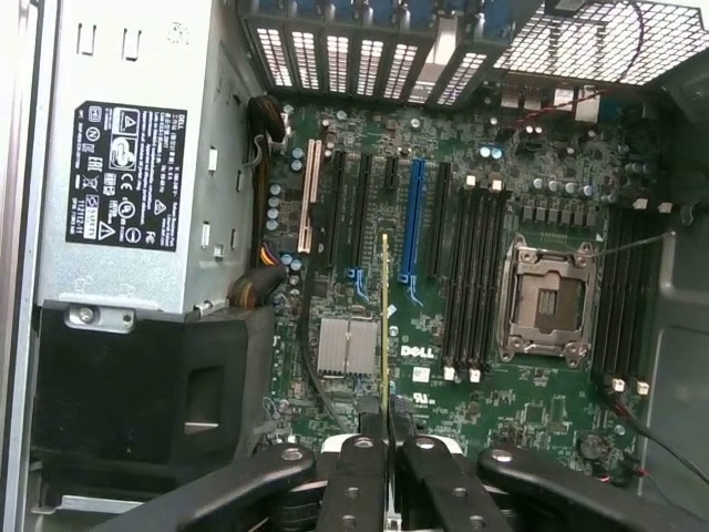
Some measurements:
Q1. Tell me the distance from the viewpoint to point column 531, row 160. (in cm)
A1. 34.6 centimeters

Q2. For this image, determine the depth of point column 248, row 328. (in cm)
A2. 23.4 centimeters

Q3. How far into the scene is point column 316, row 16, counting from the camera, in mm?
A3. 233 millimeters

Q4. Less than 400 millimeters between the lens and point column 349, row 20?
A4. yes

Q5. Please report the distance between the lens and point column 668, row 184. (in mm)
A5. 350 millimeters

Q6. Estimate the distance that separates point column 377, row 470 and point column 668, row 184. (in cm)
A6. 37.6 centimeters

